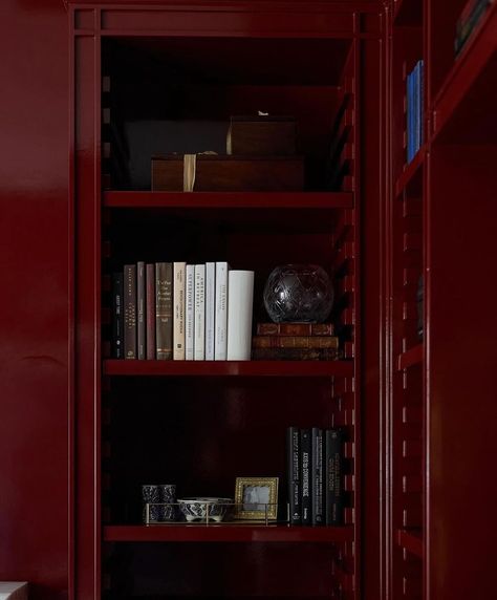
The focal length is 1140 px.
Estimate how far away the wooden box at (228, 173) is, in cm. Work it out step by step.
Endpoints: (151, 173), (304, 173)
Physical size ≈ 35.0 cm
Size in pixels = 304 − 151 = 153 px
Depth = focal length × physical size / size in pixels = 1140 × 35.0 / 153 = 260.8 cm
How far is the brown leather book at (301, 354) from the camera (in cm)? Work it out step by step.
Endpoints: (252, 354), (339, 354)
Physical size ≈ 19.9 cm
Size in pixels = 339 − 252 = 87 px
Depth = focal length × physical size / size in pixels = 1140 × 19.9 / 87 = 260.8 cm
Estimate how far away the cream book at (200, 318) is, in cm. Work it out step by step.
Endpoints: (199, 264), (199, 360)
Physical size ≈ 21.8 cm
Size in pixels = 360 − 264 = 96 px
Depth = focal length × physical size / size in pixels = 1140 × 21.8 / 96 = 258.9 cm
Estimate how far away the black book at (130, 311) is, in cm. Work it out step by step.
Endpoints: (130, 264), (130, 359)
Physical size ≈ 21.4 cm
Size in pixels = 359 − 264 = 95 px
Depth = focal length × physical size / size in pixels = 1140 × 21.4 / 95 = 256.8 cm
